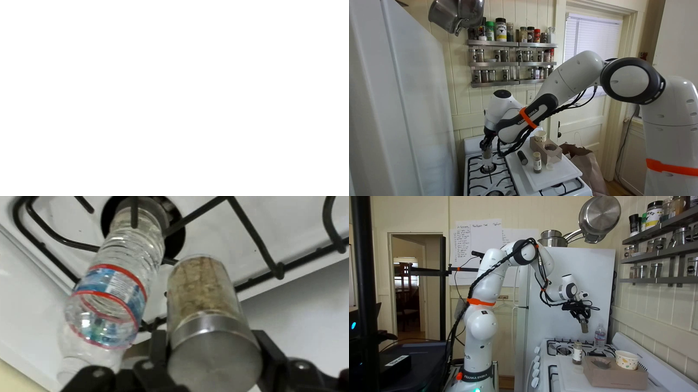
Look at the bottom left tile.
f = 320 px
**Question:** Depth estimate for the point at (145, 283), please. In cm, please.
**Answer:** 28.5 cm.

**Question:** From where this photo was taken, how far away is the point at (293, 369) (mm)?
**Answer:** 125 mm.

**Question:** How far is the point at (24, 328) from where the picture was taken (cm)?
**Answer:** 37.9 cm.

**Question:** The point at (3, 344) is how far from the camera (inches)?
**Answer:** 14.3 in.

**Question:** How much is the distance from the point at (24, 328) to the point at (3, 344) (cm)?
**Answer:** 3.1 cm.

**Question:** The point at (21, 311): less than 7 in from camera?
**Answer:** Nope.

